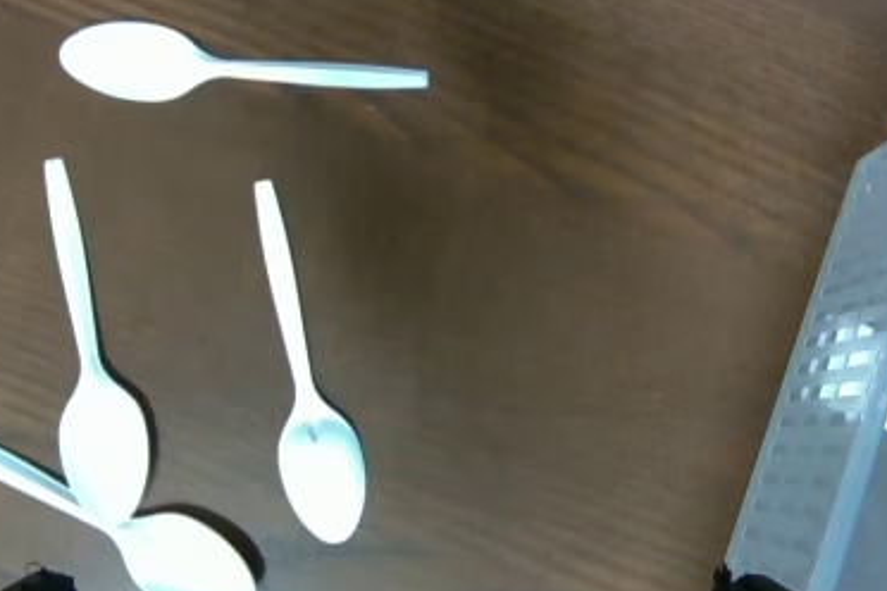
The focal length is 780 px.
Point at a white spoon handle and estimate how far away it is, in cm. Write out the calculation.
Position in the image: (58, 187)
Edges: (53, 161), (94, 367)
Span in pixels = √((94 − 53)² + (367 − 161)²) = 210 px
Real span ≈ 9.8 cm
Depth = focal length × real span / span in pixels = 780 × 9.8 / 210 = 36.4 cm
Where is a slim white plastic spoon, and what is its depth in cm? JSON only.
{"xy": [184, 565], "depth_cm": 33.7}
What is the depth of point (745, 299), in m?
0.38
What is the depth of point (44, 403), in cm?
34.5
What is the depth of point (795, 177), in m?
0.39
